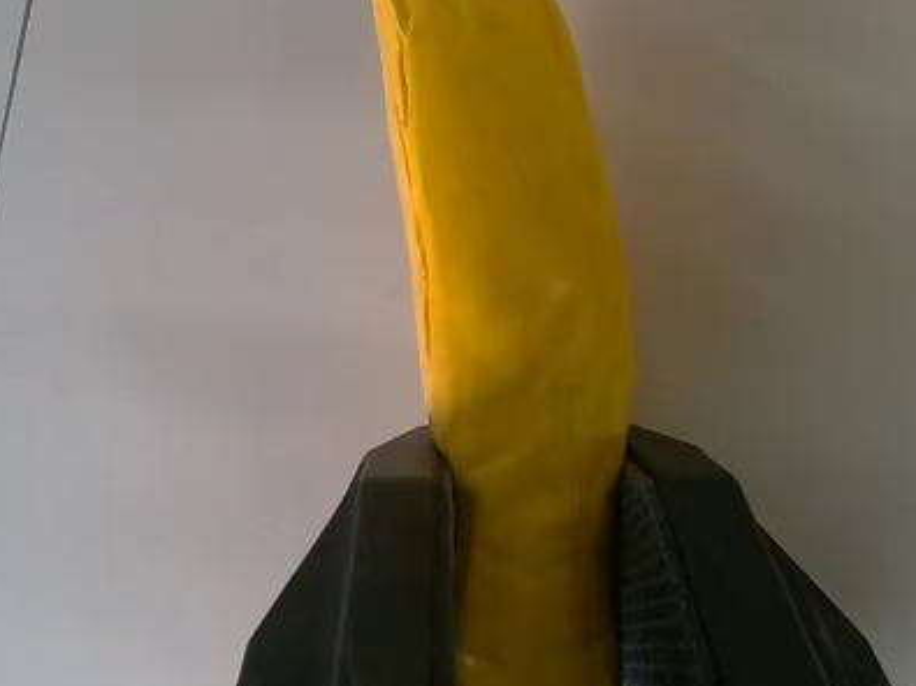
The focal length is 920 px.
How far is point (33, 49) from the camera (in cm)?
16.2
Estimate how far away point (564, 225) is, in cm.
8.0
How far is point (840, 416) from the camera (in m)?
0.092
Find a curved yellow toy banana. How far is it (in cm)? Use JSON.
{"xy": [511, 293], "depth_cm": 7.8}
